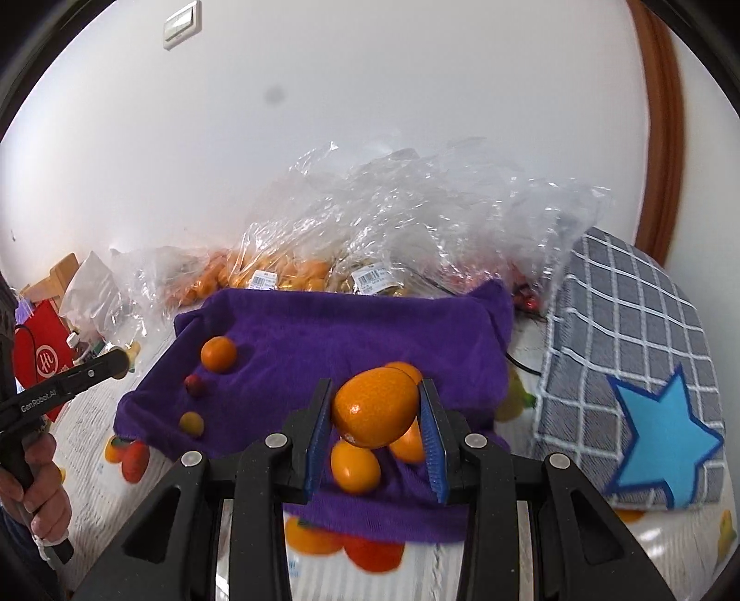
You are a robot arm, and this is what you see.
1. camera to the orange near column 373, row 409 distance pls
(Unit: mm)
98mm.
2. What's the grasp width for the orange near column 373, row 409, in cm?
3.4cm.
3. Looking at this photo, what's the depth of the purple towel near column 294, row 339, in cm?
30.7cm.
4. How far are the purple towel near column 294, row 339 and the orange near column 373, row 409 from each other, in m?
0.227m.
